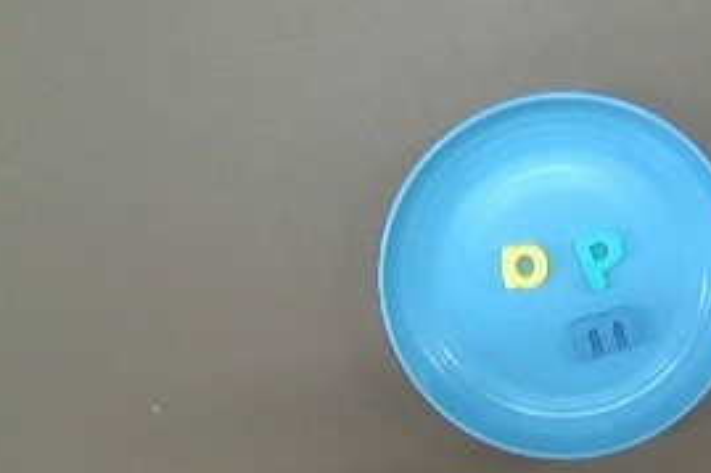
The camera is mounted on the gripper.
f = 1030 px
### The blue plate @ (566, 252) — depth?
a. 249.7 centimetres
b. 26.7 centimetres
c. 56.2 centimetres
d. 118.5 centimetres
c.

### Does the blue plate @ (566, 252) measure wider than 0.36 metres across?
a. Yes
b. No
b.

